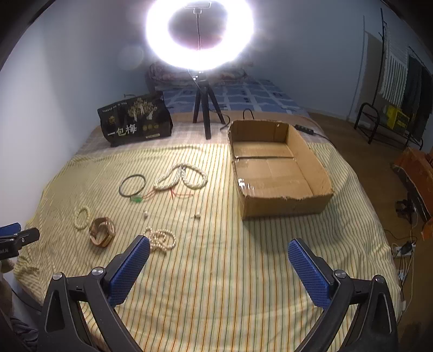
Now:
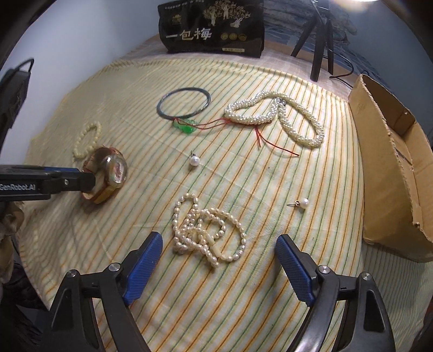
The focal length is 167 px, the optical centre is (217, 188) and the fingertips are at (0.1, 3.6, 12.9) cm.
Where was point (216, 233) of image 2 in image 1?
[163, 239]
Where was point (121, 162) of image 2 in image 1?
[112, 223]
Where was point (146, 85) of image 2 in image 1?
[106, 177]
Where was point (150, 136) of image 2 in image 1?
[121, 208]
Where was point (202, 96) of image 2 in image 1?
[141, 179]
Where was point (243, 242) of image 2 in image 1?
[174, 239]
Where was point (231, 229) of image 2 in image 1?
[168, 235]
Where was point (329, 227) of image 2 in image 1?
[215, 220]
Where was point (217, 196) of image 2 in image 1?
[159, 225]
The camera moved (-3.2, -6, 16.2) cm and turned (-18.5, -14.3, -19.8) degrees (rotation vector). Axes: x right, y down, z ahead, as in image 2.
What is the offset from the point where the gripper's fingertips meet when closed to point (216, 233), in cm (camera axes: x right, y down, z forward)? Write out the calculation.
Same point in image 1: (163, 239)
Lens distortion: small
Corrected for the turn = (163, 239) rotated by (18.5, 14.3, 19.8) degrees = (203, 171)
Parallax in y = 171 − 233 = -62 px
Pixels from centre = 171 − 188 = -17 px
Depth = (focal length × move down − pixels from centre × move ahead) / parallax = (167 × (-6) − (-17) × 16.2) / (-62) = (-1002 − (-275.4)) / (-62) = -726.6 / (-62) = 11.7 cm
Right of the camera = (x − centre x) × depth / focal length = (216 − 217) × 11.7 / 167 = -0.1 cm
Down from the camera = (y − centre y) × depth / focal length = (233 − 188) × 11.7 / 167 = 3.2 cm
From the fingertips = (right, down, depth) − fingertips = (-0.1, 3.2, 11.7) − (0.1, 3.6, 12.9) = (-0.2, -0.4, -1.2) cm
Between the fingers? yes
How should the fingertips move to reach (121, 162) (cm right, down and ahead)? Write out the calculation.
Same point in image 1: (112, 223)
Lens distortion: too large to triangulate
Depth ≈ 14.4 cm
Right of the camera ≈ -9.5 cm
Down from the camera ≈ -2.5 cm
From the fingertips = (right, down, depth) − fingertips = (-9.5, -2.5, 14.4) − (0.1, 3.6, 12.9) = (-9.6, -6.1, 1.5) cm
Between the fingers? no
